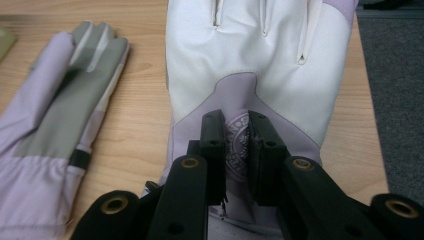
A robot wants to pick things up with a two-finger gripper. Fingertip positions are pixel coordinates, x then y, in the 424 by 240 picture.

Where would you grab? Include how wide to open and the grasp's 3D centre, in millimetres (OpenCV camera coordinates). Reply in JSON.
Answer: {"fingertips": [[21, 73], [74, 90]], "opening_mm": 68, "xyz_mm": [-165, -38, 216]}

